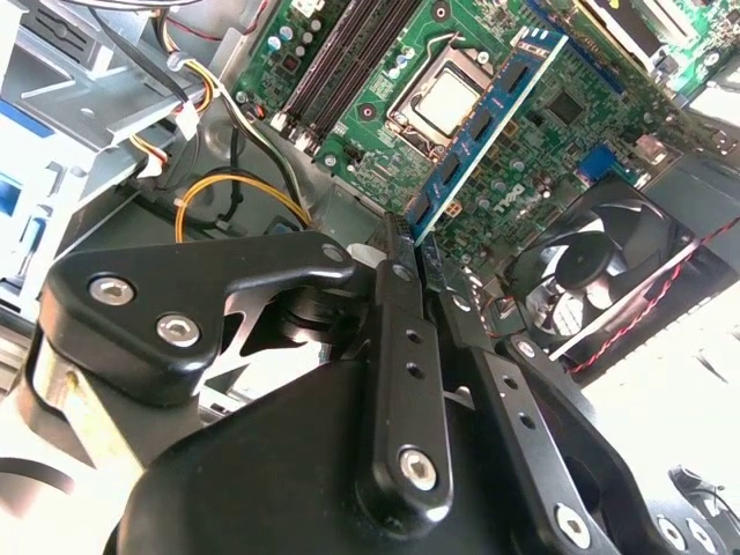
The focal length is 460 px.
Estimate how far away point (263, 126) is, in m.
0.319
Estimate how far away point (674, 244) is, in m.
0.208
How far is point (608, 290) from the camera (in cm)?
23.4
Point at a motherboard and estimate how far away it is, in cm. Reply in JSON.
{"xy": [382, 87], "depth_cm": 30.1}
